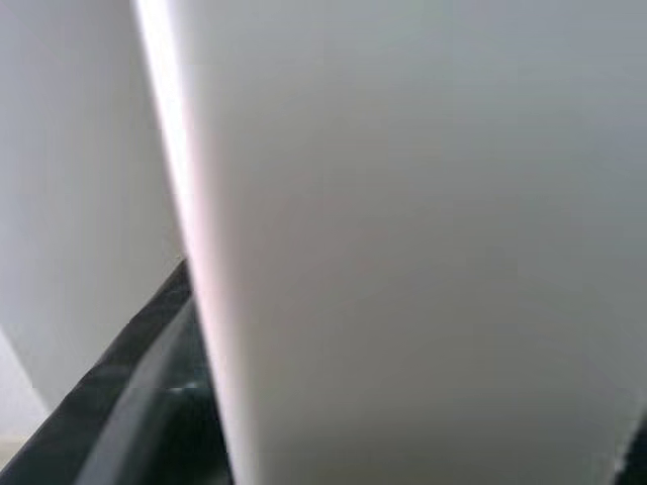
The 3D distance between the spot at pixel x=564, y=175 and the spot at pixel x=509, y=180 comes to 0.2 inches.
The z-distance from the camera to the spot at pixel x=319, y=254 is 2.0 inches.
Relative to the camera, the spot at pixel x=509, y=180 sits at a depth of 1.8 inches.
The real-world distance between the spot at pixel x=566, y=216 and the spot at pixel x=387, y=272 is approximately 0.8 inches.
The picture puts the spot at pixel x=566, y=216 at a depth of 1.8 inches.
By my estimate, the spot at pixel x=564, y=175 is 1.8 inches from the camera.
